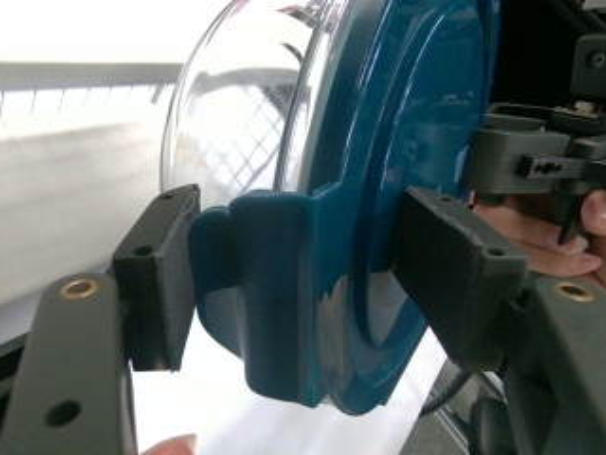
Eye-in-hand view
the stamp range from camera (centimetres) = Can't see any stamp
farther target (the spot at (578, 327), the teal side latch) = teal side latch
measured depth of the spot at (237, 213) (centimetres) = 8.6
